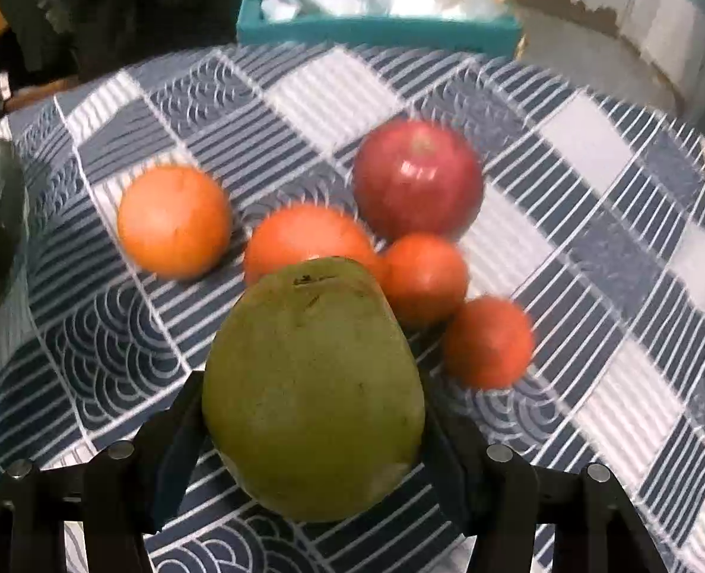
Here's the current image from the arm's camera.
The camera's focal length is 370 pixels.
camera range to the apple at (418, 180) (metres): 0.17
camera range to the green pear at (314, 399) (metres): 0.08
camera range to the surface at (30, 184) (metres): 0.22
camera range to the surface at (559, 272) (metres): 0.21
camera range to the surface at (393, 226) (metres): 0.18
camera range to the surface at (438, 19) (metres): 0.33
